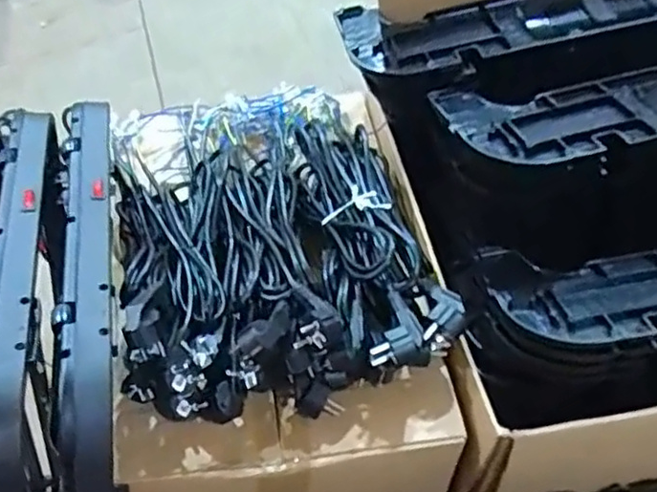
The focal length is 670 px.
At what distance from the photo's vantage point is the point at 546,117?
755mm

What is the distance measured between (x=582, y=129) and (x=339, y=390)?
363mm

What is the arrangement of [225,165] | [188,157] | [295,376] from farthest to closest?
[188,157], [225,165], [295,376]

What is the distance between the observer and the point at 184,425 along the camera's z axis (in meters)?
0.617

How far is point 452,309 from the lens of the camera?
0.618m

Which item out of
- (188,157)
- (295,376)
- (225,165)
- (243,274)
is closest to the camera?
(295,376)

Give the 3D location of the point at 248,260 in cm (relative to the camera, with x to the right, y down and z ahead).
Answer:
(-8.6, 1.6, 69.9)

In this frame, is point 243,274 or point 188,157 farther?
point 188,157

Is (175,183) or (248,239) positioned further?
(175,183)

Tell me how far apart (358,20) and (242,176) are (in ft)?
0.830

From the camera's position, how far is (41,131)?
2.412 feet

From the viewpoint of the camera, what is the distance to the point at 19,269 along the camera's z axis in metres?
0.603

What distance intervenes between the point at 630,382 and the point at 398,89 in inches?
16.12

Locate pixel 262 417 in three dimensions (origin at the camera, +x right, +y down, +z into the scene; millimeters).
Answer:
(-65, 167, 635)

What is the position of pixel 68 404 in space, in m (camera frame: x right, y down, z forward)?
(-0.220, 0.133, 0.536)

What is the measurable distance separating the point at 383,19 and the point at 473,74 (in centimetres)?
16.6

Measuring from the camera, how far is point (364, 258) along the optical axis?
68.7cm

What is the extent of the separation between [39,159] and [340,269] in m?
0.350

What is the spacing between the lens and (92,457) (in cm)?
55.8

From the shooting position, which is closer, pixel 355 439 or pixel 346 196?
pixel 355 439

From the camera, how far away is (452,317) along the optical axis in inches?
24.31

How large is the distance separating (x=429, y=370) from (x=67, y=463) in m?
0.348

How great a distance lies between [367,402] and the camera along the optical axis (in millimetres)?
638
